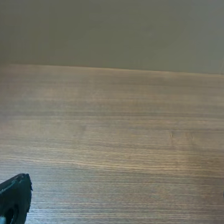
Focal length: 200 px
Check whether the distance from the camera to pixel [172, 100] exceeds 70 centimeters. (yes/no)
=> No
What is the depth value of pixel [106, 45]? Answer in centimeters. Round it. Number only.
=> 59
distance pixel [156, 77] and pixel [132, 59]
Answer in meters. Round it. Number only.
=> 0.09
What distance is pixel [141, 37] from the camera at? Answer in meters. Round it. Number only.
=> 0.57
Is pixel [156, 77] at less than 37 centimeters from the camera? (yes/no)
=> No
